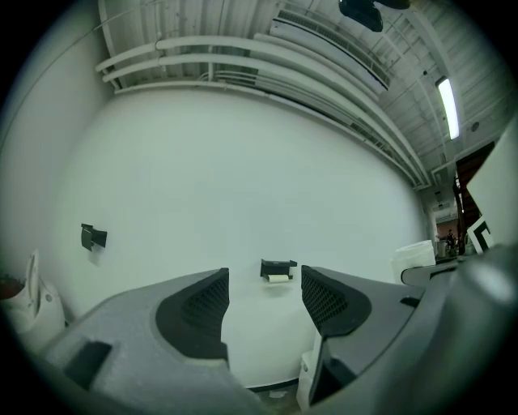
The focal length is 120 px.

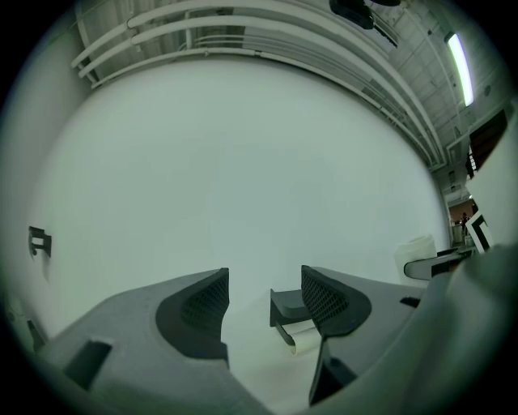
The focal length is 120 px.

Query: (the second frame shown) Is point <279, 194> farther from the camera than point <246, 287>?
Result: yes
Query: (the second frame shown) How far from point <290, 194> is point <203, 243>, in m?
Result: 0.260
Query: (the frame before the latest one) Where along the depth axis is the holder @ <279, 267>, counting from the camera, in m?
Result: 0.642
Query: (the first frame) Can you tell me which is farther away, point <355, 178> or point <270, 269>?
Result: point <355, 178>
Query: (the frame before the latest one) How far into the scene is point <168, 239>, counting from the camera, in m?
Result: 0.565
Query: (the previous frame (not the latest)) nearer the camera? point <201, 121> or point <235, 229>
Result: point <235, 229>
